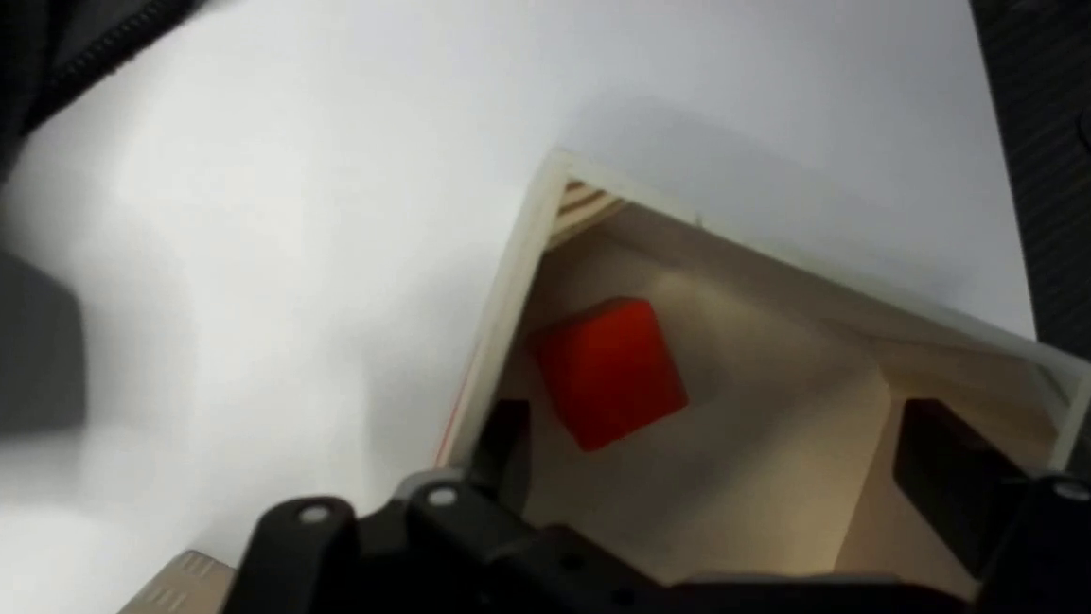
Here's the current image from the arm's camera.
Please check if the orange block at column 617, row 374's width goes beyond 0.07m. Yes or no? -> No
